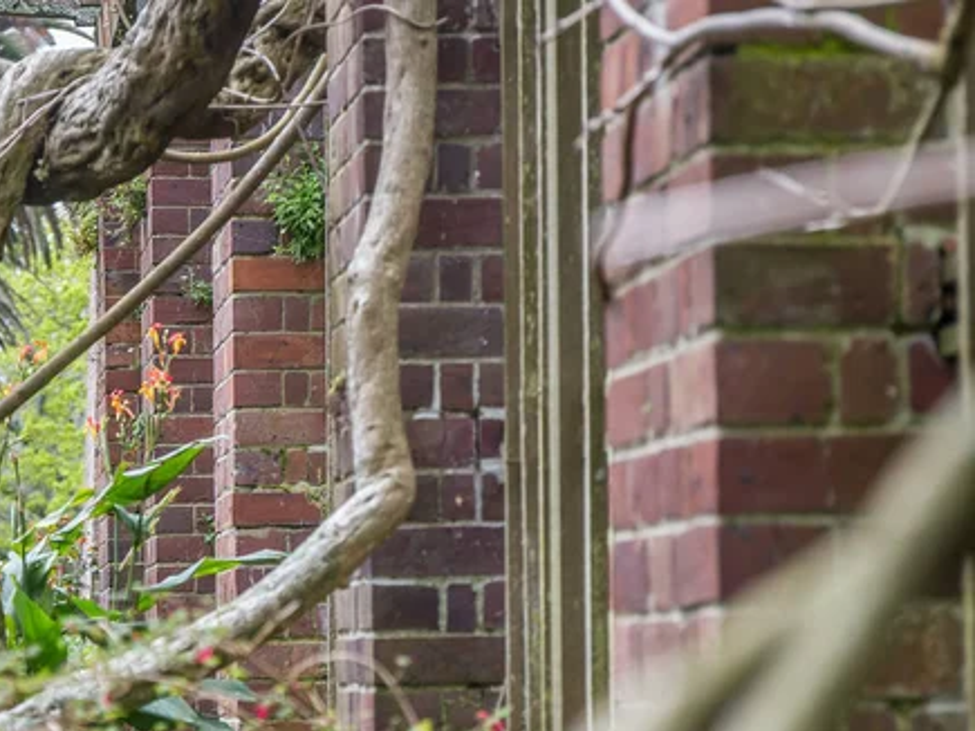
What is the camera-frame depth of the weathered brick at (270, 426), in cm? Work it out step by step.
Edges: (218, 426), (324, 424)
Actual span across the view ≈ 30.2 cm
Span in the image = √((324 − 218)² + (426 − 424)²) = 106 px
Focal length ≈ 3770 px
Distance = focal length × actual span ÷ span in the image = 3770 × 30.2 ÷ 106 = 1074.1 cm
